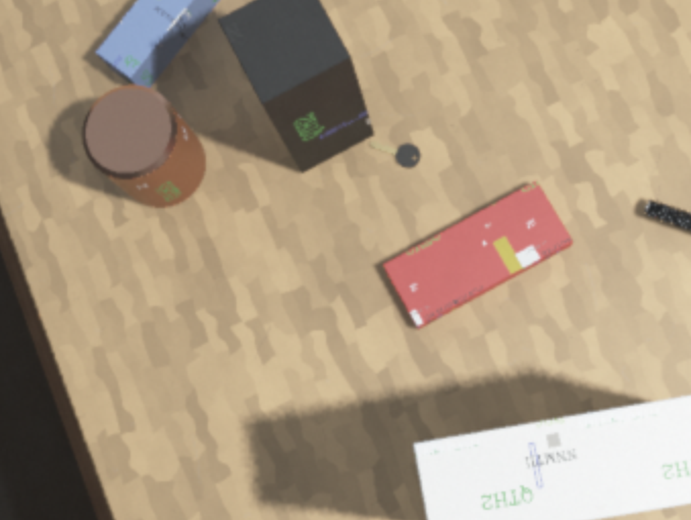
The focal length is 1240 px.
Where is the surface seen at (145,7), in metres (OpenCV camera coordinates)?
(-0.164, -0.208, 1.014)

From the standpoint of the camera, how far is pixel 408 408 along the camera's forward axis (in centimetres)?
98.2

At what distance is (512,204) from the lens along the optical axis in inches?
38.58

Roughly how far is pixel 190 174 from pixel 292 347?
6.34 inches

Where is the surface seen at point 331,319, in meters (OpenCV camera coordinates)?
(-0.012, 0.047, 1.001)

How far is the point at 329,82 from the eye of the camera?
0.855 metres

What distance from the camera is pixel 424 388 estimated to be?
98.4 cm

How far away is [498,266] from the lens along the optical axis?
97.3 cm

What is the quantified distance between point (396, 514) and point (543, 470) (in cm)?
30.3

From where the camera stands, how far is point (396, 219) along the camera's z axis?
1.009m

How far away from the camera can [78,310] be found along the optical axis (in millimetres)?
1024

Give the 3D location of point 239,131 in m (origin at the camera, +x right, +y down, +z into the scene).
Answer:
(-0.089, -0.107, 1.036)

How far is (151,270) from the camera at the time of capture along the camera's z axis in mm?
1023

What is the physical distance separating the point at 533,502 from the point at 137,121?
42.8 cm

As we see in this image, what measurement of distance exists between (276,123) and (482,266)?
8.22 inches

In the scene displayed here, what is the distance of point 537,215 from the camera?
3.204ft

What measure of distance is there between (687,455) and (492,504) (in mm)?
109
